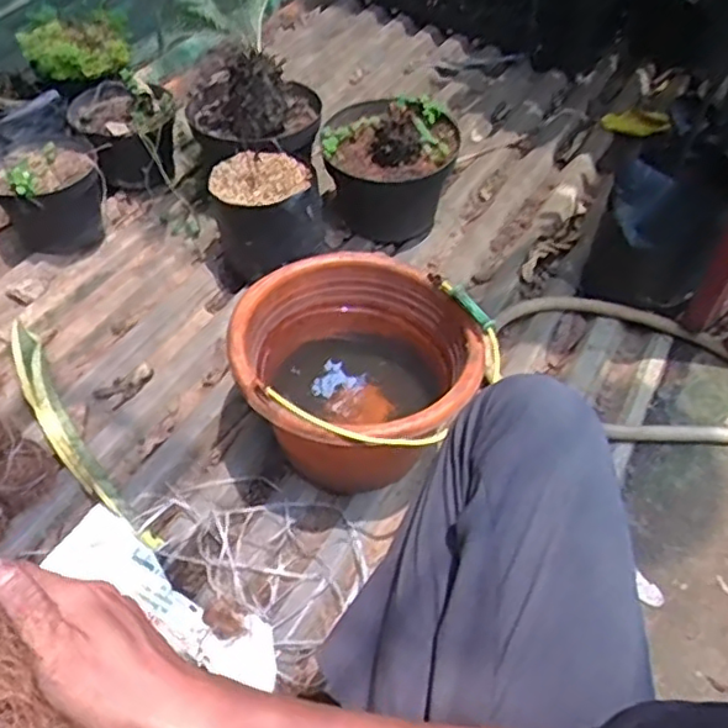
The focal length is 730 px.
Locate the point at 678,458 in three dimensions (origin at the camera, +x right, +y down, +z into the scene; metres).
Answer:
(0.392, 0.118, 0.916)

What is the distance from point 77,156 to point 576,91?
1.052 meters

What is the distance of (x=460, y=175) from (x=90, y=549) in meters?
0.867

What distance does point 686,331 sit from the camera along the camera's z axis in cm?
108.4

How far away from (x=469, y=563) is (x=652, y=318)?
0.685 meters

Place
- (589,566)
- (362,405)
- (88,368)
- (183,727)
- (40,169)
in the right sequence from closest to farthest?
(183,727) → (589,566) → (362,405) → (88,368) → (40,169)

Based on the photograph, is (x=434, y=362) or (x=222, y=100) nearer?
(x=434, y=362)

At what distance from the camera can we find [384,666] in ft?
1.807

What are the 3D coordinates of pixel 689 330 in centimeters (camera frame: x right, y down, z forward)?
(47.9, -5.0, 108.3)

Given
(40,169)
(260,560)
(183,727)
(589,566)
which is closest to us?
(183,727)

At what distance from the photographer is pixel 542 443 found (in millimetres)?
513

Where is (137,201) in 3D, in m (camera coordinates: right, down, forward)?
(-0.395, -0.283, 1.281)

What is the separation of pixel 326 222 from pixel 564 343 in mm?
427

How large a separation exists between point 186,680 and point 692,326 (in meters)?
0.930

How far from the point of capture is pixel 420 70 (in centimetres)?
172.1

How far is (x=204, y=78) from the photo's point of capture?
1515mm

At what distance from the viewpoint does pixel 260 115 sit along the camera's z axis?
1.146 meters

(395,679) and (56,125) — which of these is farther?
(56,125)

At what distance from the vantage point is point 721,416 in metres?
0.960

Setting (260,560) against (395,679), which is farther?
(260,560)

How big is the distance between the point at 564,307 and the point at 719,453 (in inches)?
12.06

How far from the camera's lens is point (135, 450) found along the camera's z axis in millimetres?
933

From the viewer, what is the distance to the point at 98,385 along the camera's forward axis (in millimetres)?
1009
